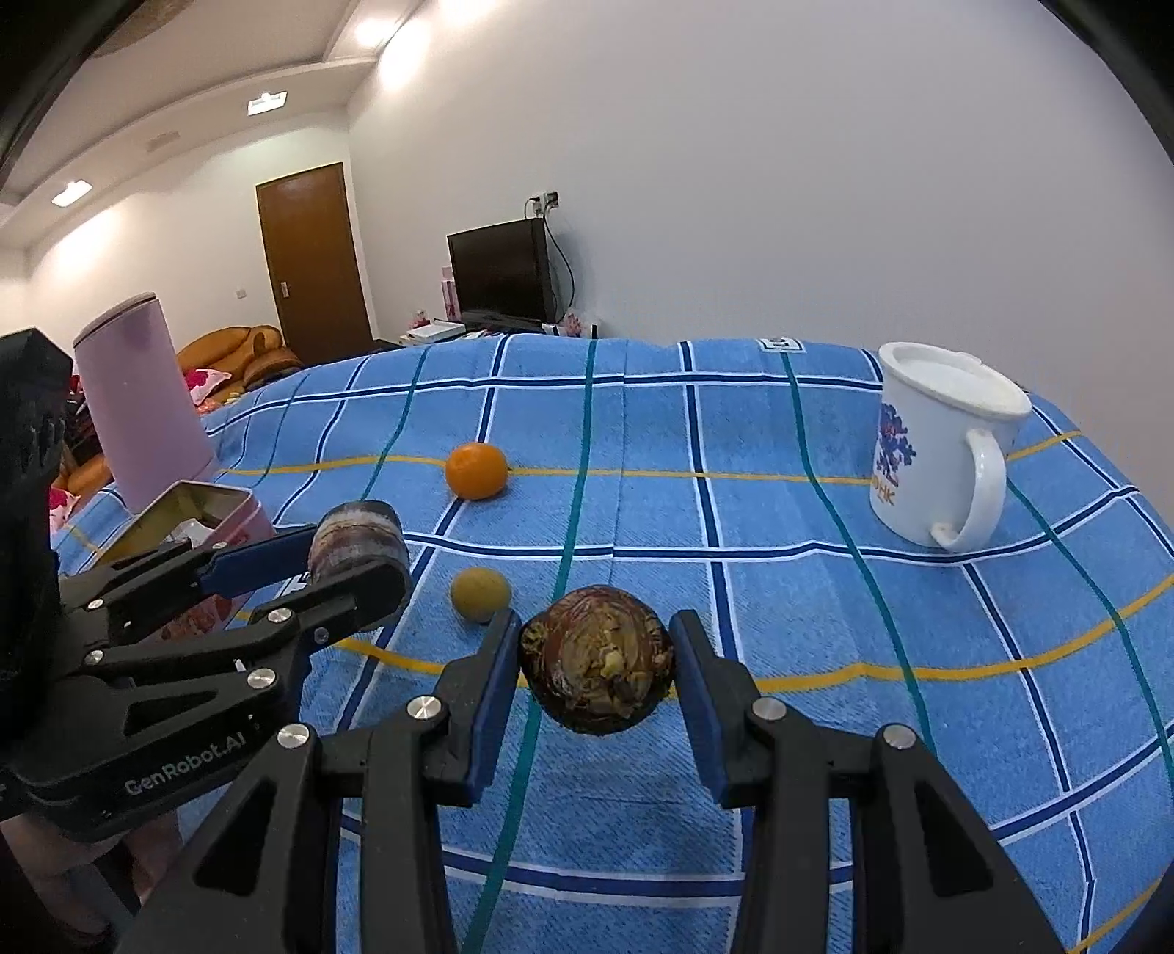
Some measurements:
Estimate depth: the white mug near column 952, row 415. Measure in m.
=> 0.163 metres
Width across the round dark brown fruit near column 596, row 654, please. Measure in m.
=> 0.037 metres
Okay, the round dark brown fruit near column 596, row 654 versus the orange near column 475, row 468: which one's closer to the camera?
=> The round dark brown fruit
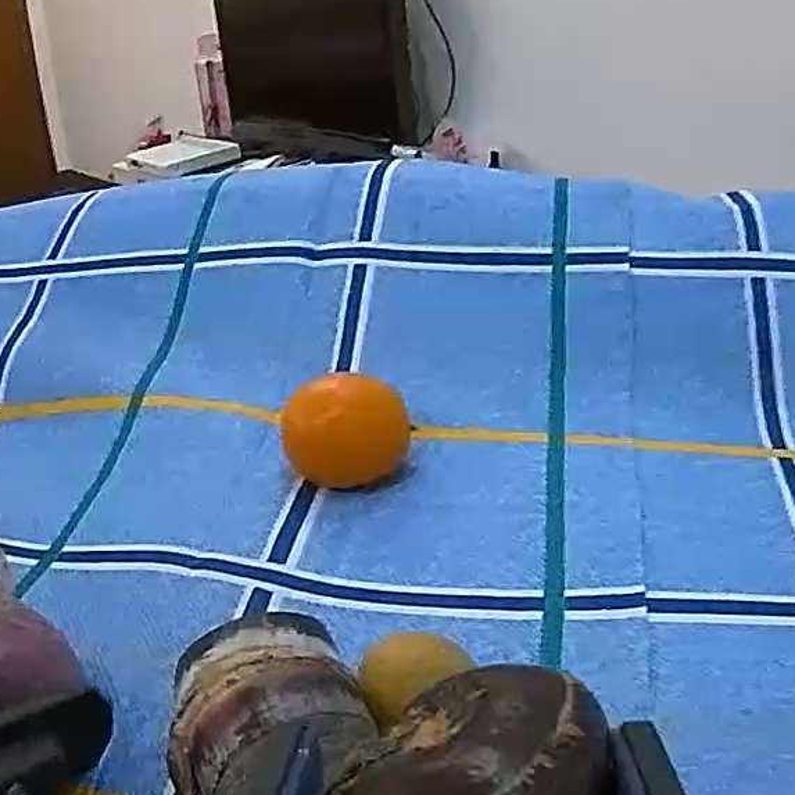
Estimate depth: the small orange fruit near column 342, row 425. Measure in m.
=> 0.255 metres
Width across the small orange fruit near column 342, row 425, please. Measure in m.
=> 0.040 metres
